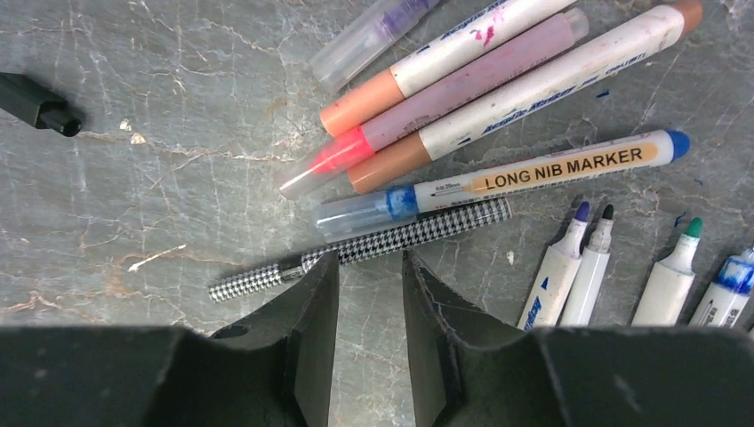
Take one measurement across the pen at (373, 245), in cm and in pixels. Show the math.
Real span: about 13.6 cm
Edge pixels: (209, 294), (509, 205)
Span in pixels = sqrt((509 - 209)^2 + (294 - 205)^2) = 313 px
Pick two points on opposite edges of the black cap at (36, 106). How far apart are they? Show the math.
Real span: about 1.5 cm
Edge pixels: (27, 122), (47, 90)
Span in pixels = sqrt((47 - 27)^2 + (122 - 90)^2) = 38 px
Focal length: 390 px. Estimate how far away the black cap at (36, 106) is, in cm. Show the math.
Distance = focal length * real span / span in pixels = 390 * 1.5 / 38 = 15.4 cm
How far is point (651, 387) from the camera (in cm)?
3.1
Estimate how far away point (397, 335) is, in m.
0.169
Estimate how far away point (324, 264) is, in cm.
12.3
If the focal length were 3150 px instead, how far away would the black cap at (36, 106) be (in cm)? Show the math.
Distance = focal length * real span / span in pixels = 3150 * 1.5 / 38 = 124.3 cm
